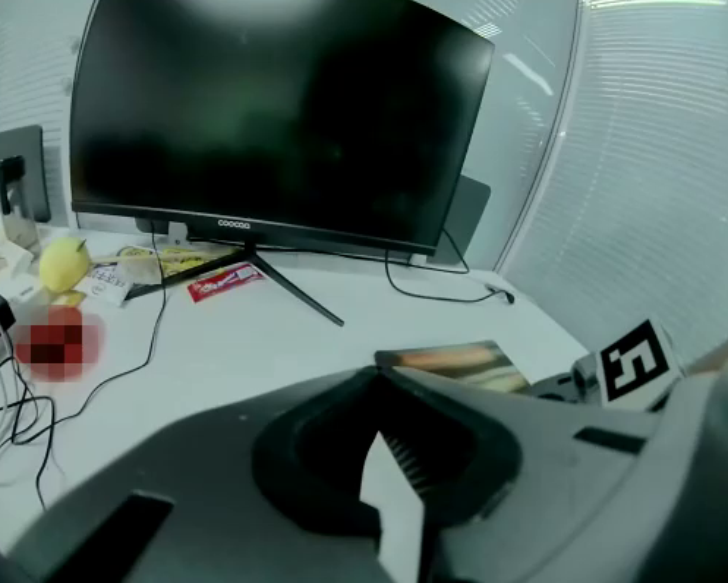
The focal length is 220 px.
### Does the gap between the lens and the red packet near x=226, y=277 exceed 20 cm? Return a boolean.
True

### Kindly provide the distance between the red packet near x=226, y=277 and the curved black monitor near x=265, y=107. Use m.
0.257 m

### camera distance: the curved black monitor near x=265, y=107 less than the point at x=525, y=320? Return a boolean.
True

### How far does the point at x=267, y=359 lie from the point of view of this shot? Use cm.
25.2 cm

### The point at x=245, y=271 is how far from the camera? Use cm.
34.7 cm

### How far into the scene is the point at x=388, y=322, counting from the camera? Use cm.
36.5 cm

